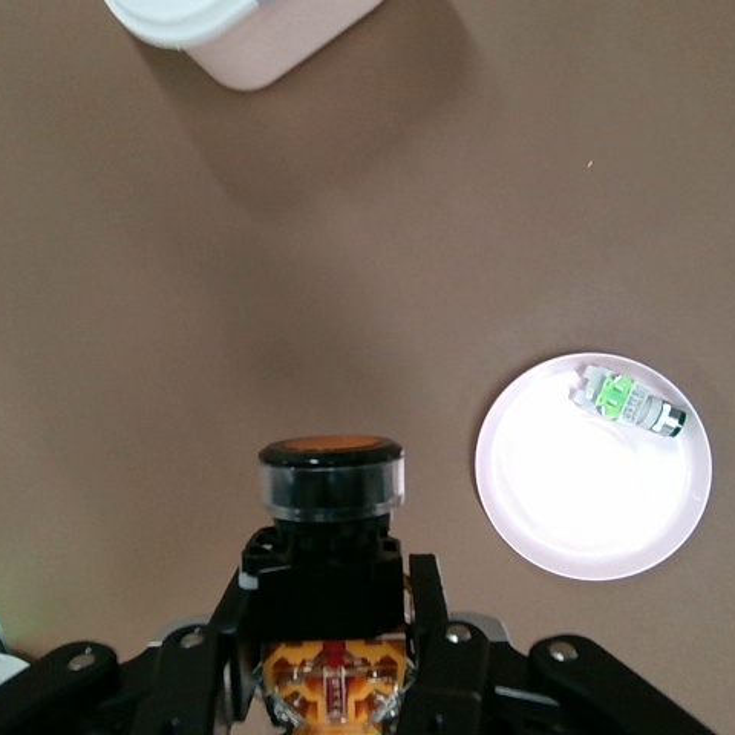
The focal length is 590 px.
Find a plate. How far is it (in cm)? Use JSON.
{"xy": [593, 496], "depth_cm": 48.8}
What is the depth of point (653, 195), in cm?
48.8
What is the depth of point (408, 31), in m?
0.519
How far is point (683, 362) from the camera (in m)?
0.484
